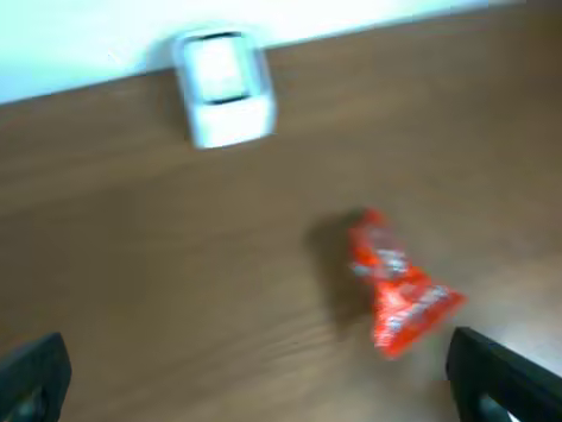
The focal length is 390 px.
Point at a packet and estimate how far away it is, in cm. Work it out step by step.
Location: (395, 300)
Edge pixels: (349, 252), (429, 331)
Apparent span = √((429 − 349)² + (331 − 252)²) = 112 px
Physical span ≈ 12.8 cm
Distance from the camera = focal length × physical span / apparent span = 390 × 12.8 / 112 = 44.6 cm
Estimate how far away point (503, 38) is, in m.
0.638
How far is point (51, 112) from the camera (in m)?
0.500
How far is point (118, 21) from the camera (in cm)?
44.8
